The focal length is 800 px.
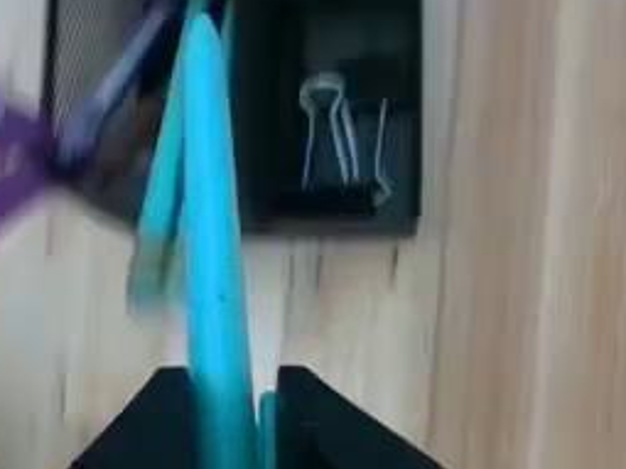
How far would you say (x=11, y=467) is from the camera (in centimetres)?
29.2

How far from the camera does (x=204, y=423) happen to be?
92mm

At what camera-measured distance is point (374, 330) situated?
0.953ft

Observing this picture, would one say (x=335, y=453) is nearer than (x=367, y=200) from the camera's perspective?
Yes

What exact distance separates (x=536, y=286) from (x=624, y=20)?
97mm

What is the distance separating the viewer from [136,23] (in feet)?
0.768

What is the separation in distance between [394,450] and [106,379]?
233 mm

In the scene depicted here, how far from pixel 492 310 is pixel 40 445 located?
0.174 m

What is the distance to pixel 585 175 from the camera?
11.55 inches

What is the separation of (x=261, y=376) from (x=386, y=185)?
0.268 feet

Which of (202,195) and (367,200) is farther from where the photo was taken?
(367,200)

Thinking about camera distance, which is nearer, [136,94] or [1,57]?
[136,94]

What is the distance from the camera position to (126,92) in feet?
0.715

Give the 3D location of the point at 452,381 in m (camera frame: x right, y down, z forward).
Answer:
(0.047, 0.051, 0.286)

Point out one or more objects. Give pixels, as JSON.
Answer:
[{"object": "teal pen", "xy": [212, 435]}]

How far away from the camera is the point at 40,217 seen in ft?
1.007

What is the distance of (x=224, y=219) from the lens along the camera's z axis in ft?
0.393

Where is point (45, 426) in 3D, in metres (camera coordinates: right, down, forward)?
(-0.104, 0.075, 0.294)
